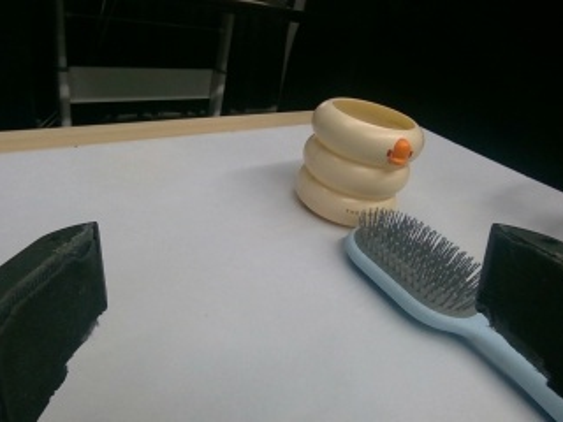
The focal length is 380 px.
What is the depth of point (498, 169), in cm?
60.7
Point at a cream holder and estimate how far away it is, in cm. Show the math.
Location: (365, 145)
Endpoints: (305, 149), (407, 177)
Span in pixels = sqrt((407 - 305)^2 + (177 - 149)^2) = 106 px
Real span ≈ 9.6 cm
Distance = focal length * real span / span in pixels = 380 * 9.6 / 106 = 34.4 cm
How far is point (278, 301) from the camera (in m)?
0.261
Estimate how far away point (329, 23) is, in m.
1.512
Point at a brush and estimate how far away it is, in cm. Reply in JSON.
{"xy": [423, 271], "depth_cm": 28.2}
